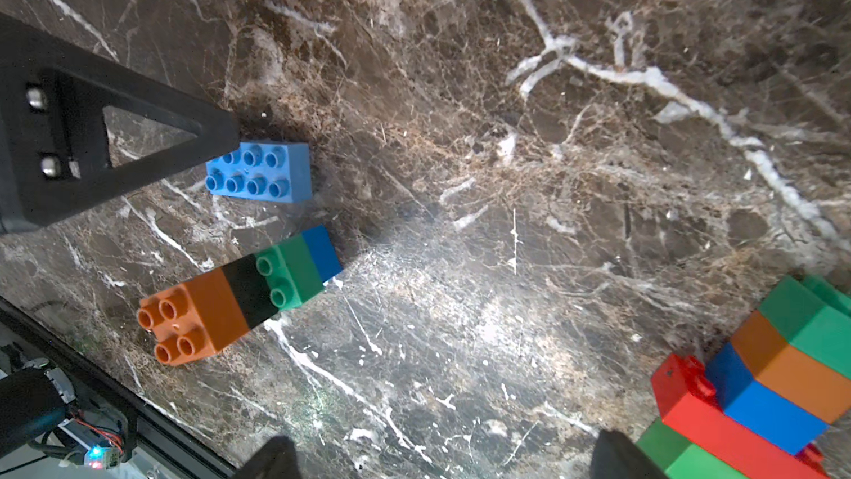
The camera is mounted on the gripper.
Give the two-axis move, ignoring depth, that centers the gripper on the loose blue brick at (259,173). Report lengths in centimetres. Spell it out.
left by eleven centimetres / up by two centimetres
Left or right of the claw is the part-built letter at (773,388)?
right
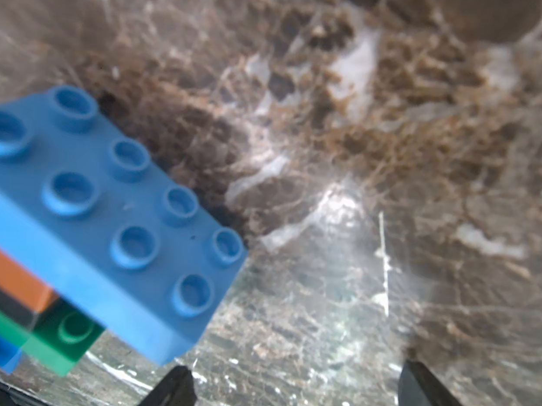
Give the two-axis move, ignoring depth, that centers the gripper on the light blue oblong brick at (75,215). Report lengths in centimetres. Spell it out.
left by five centimetres / up by six centimetres
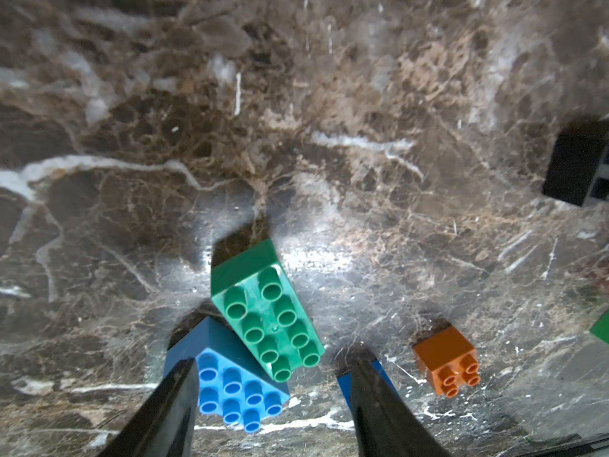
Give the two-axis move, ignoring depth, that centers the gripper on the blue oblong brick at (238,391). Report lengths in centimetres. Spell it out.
left by two centimetres / down by three centimetres
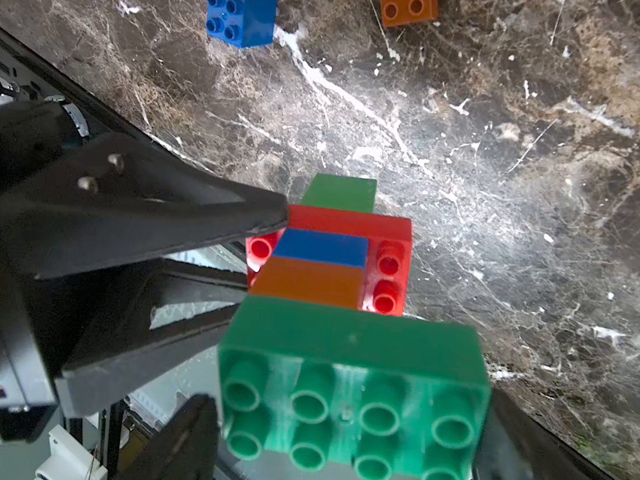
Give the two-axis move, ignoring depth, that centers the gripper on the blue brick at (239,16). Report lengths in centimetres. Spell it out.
left by eight centimetres / up by eight centimetres
